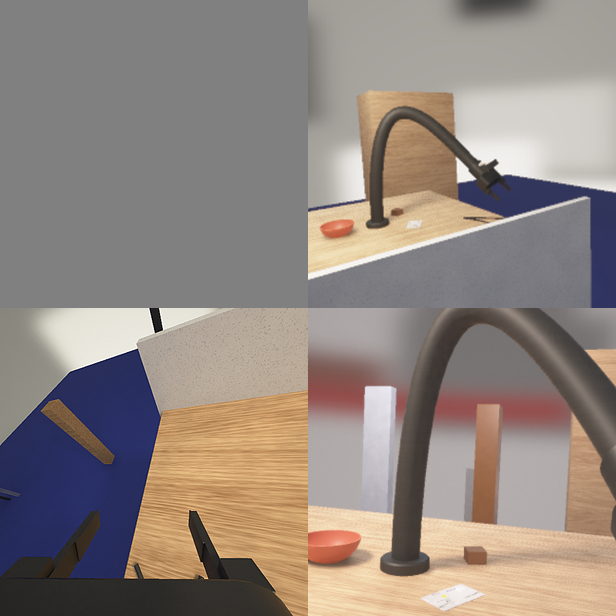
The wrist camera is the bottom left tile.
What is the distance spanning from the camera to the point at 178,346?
0.230m

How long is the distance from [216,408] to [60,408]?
114.6 centimetres

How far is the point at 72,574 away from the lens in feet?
3.470

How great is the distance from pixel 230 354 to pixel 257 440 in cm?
15.6

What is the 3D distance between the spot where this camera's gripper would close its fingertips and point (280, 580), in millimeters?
169

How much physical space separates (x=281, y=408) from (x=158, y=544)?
1.068 ft

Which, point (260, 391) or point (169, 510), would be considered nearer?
point (169, 510)

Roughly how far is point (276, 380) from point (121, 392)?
264.2 centimetres

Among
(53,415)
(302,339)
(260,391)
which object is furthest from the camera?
(53,415)

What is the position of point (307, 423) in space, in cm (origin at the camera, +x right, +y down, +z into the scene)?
(25.5, -6.4, 21.7)

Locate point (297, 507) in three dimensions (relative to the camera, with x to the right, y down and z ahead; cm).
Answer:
(18.3, 5.8, 16.6)

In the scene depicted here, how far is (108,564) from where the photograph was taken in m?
1.014

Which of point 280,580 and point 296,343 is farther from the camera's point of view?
point 296,343

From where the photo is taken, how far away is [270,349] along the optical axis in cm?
21.2

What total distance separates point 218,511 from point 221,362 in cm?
25.9

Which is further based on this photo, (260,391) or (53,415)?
(53,415)

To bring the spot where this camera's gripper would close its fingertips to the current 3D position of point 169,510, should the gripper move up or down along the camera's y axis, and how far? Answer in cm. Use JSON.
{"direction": "down", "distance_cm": 3.4}

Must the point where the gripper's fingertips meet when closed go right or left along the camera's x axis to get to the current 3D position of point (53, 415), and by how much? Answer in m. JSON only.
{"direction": "left", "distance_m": 0.750}

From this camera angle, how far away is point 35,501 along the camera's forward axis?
1638 mm

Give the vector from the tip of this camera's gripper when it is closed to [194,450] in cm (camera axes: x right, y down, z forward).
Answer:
(8.7, -6.7, 15.5)

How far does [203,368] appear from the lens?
252 millimetres

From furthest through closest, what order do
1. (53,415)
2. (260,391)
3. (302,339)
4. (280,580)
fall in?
(53,415) → (260,391) → (302,339) → (280,580)

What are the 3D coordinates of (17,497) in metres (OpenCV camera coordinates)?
(-1.860, 0.490, 1.778)

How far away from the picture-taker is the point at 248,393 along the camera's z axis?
0.901ft

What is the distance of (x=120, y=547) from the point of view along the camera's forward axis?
1050mm

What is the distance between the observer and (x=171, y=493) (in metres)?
0.225

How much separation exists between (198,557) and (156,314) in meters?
2.773
